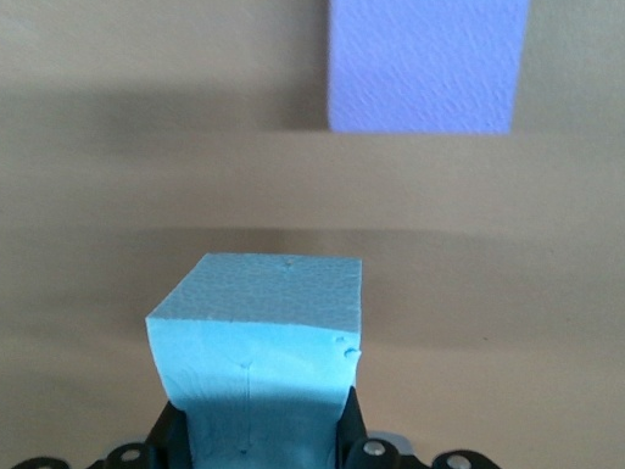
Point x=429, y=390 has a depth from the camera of 25.4 cm.
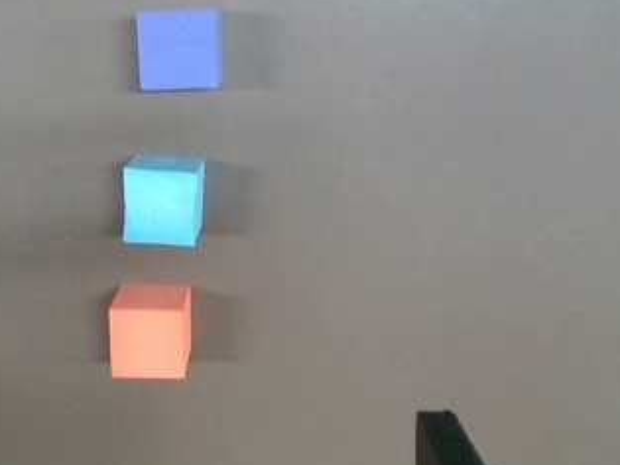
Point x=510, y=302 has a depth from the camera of 69.2 cm.
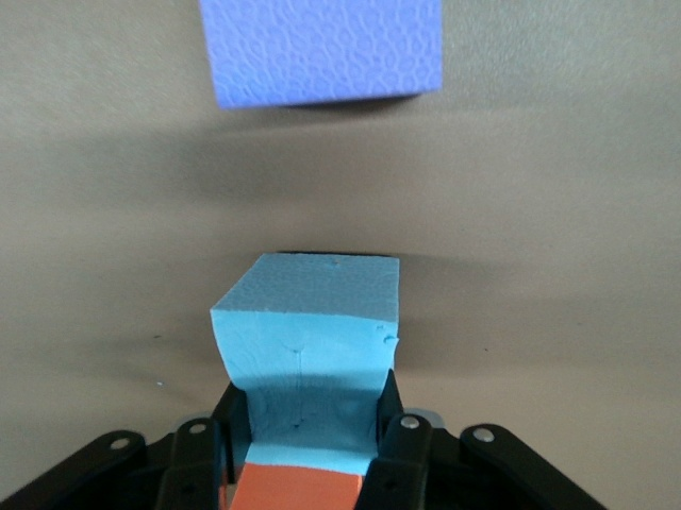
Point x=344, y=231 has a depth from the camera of 17.4 cm.
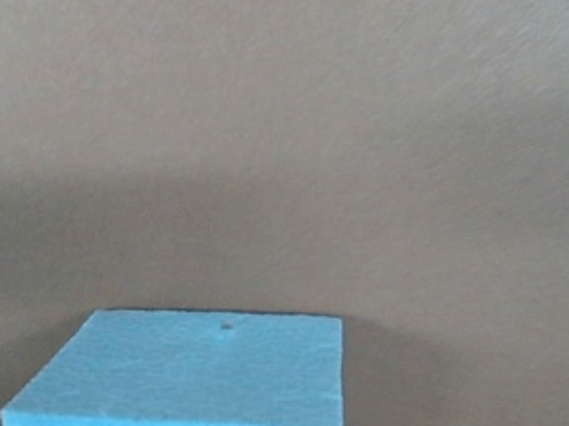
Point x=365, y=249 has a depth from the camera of 17.4 cm.
